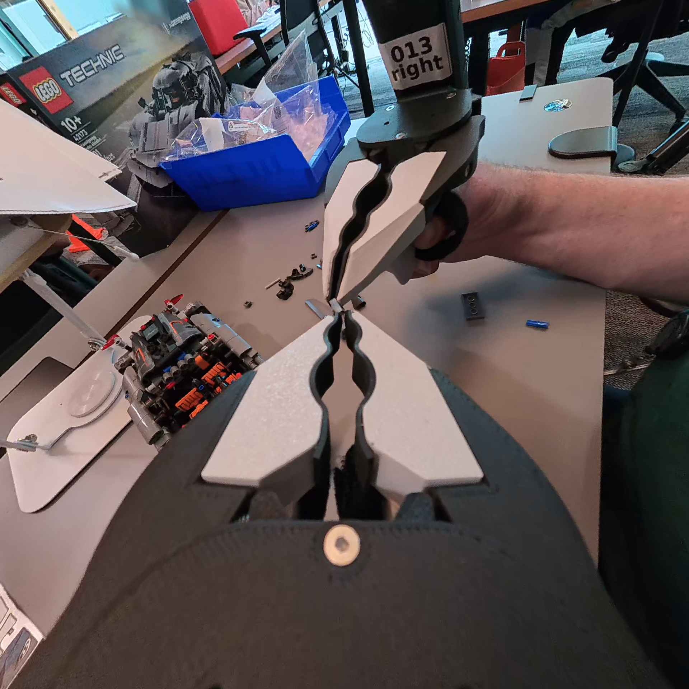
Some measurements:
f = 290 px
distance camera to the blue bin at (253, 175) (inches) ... 19
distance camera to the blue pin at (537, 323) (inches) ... 10
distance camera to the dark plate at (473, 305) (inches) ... 11
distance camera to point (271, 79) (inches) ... 21
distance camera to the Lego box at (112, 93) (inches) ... 18
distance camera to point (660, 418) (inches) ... 7
